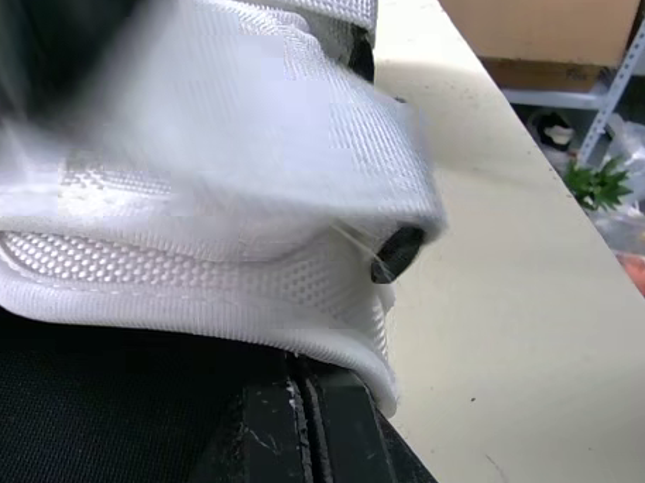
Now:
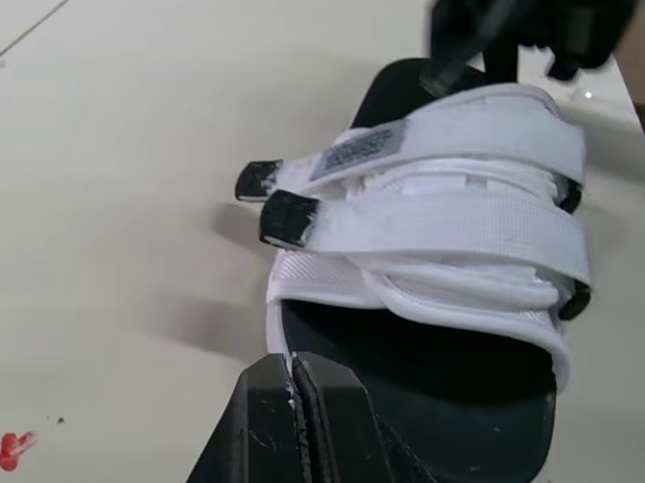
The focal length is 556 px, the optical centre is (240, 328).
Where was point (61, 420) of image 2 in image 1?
out of view
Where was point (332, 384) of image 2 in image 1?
on the gripper
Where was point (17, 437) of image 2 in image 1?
out of view
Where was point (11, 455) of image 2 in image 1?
out of view
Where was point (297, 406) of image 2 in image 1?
on the gripper
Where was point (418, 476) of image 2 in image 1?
on the gripper
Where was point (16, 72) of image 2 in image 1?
out of view
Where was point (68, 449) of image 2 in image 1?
out of view
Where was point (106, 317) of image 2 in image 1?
out of view
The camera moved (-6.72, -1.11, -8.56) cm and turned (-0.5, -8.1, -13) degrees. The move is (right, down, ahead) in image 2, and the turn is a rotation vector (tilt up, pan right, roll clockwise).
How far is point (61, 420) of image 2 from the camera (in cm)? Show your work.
Match in image 1: out of view, so can't triangulate
Depth ≈ 18.4 cm
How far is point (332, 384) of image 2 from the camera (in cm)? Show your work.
Match in image 1: it moves with the camera, so can't triangulate
Depth ≈ 7.7 cm
